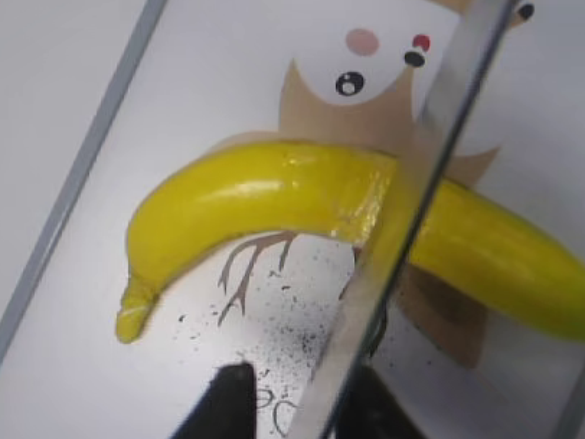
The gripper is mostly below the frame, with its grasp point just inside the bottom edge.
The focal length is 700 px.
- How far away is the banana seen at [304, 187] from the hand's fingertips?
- That's about 13.5 cm.
